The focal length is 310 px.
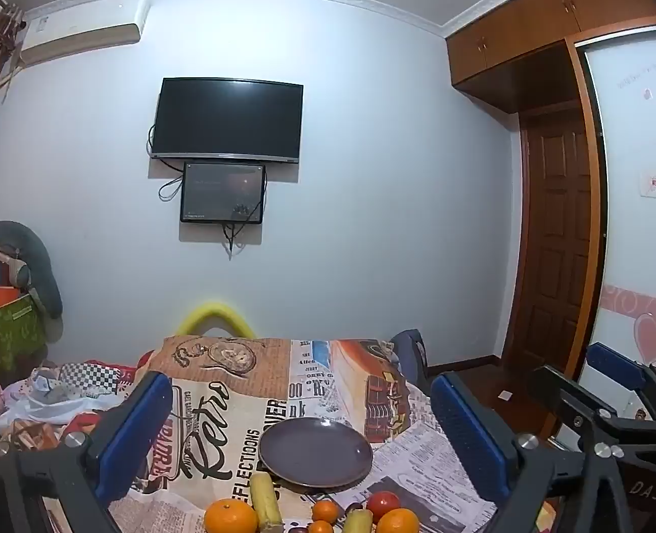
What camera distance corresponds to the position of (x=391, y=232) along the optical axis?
1755 millimetres

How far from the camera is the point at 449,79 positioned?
1.77 meters

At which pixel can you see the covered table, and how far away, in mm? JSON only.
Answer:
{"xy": [226, 414], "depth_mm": 545}

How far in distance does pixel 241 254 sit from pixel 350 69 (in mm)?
1237

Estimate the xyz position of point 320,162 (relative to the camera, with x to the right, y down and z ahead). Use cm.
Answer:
(-3.5, -54.7, 157.1)

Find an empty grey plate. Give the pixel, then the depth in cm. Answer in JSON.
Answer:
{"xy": [315, 453], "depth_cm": 46.8}

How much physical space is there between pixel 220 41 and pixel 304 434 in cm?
181.6

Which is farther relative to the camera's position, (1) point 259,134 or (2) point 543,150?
(2) point 543,150

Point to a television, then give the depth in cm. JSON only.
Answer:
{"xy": [227, 118], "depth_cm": 131.9}

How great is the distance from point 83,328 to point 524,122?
3231 mm

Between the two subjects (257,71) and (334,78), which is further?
(334,78)

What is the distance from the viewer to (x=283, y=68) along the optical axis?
1436 millimetres

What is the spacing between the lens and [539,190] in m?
1.83

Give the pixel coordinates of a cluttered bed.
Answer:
(24, 414)

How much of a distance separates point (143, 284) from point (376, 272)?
1.26 meters

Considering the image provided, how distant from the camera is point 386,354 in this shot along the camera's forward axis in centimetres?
89.5

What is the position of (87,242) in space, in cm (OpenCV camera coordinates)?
(-120.0, -14.3, 121.6)

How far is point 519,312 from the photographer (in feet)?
6.63

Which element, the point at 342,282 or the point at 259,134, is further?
the point at 342,282

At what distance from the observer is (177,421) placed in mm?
482

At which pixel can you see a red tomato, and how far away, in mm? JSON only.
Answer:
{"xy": [383, 505], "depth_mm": 321}

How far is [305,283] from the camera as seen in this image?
162.8 centimetres
